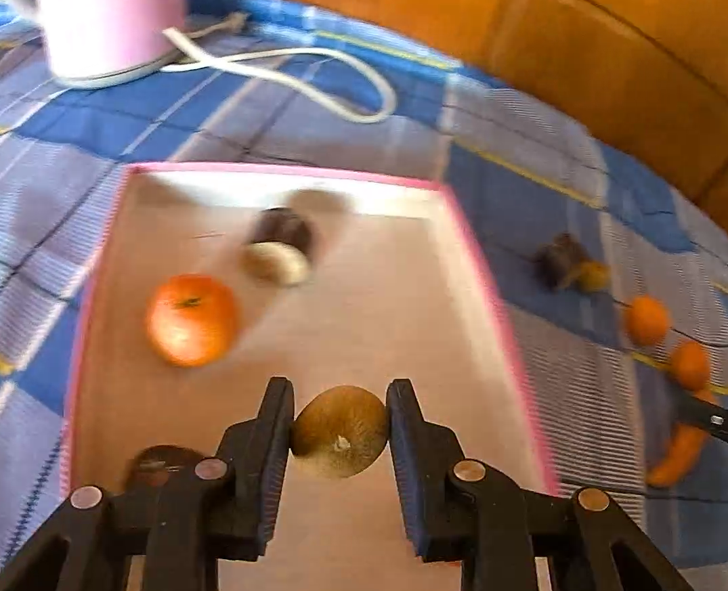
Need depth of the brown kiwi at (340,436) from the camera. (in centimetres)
Looks like 10.3 centimetres.
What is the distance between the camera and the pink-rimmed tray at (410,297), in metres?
Approximately 0.226 metres.
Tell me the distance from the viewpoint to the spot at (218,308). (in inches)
Roughly 6.1 inches from the viewpoint.
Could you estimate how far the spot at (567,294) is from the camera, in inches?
Roughly 10.8 inches from the viewpoint.
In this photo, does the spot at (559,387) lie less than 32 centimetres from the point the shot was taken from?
Yes
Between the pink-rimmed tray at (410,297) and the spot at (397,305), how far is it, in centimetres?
Straight line: 1.0 centimetres.
